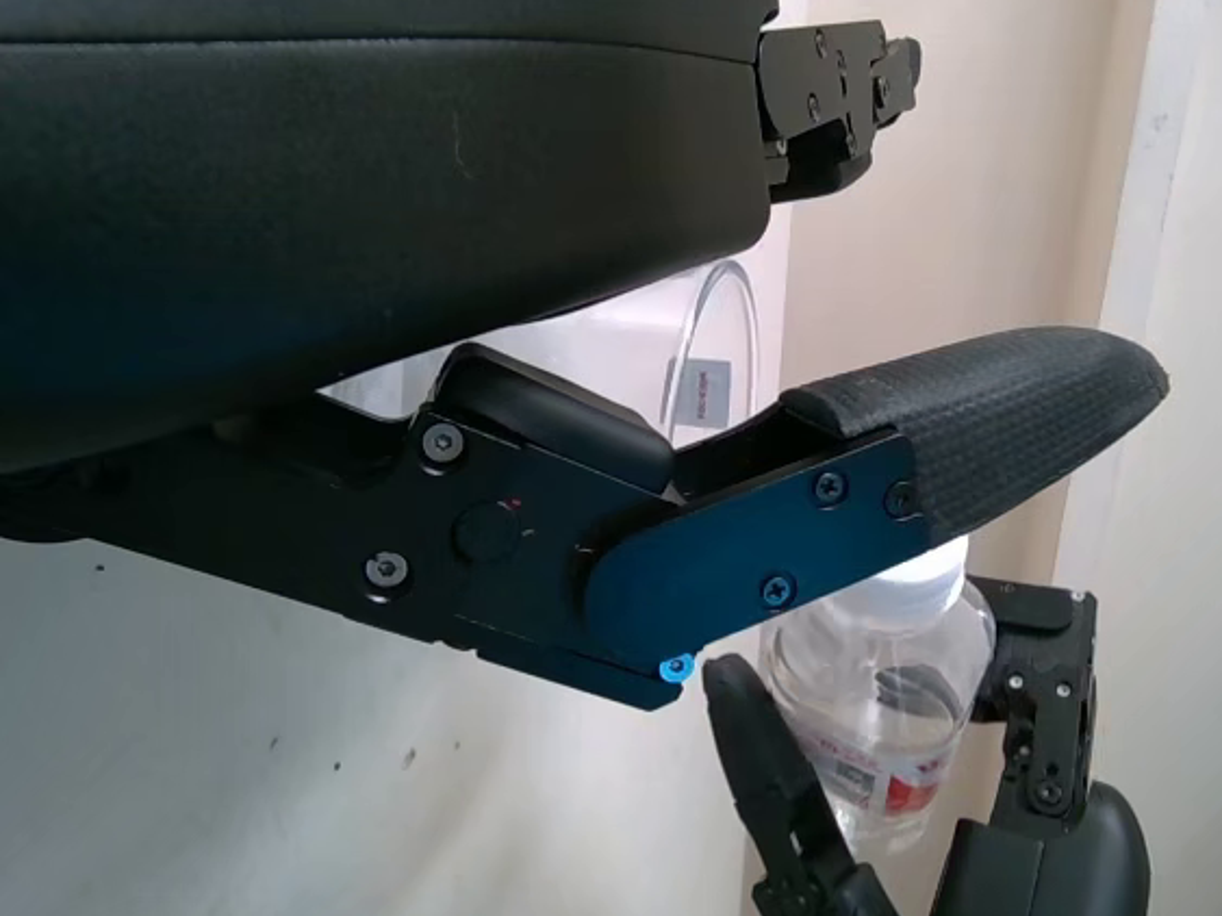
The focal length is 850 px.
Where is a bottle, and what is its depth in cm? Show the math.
Location: (875, 667)
Edge pixels: (803, 749), (985, 669)
Size in the image = √((985 − 803)² + (749 − 669)²) = 199 px
Physical size ≈ 5.2 cm
Distance from the camera = focal length × physical size ÷ size in the image = 850 × 5.2 ÷ 199 = 22.2 cm
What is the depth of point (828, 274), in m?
0.77
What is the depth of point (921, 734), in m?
0.22
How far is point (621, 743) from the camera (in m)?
0.42
